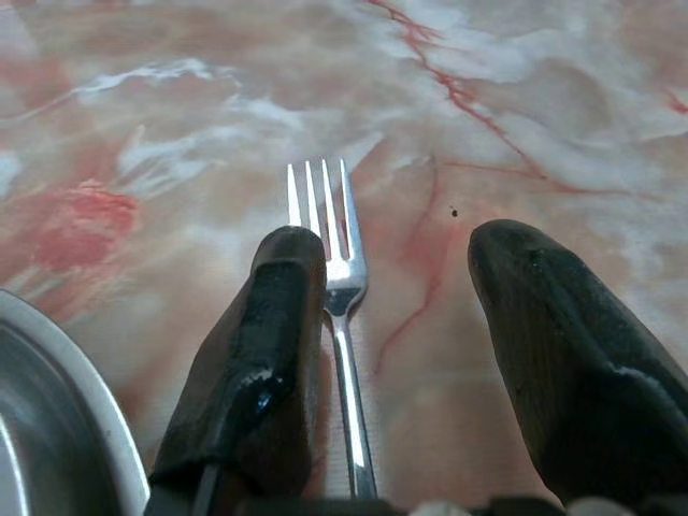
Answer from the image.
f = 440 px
Roughly how far is the spot at 210,135 from the spot at 295,287 in the actual scene? Use centimetres. -> I'd say 13.6 centimeters.
Camera-wise, the spot at 461,375 or the spot at 452,112, which is closer? -> The spot at 461,375, by the look of it.
From this vantage point, how far off is the spot at 660,129? Use centimetres. -> 19.2 centimeters.
Which one's nearer, the spot at 210,135 or the spot at 295,287? -> The spot at 295,287 sits closer.
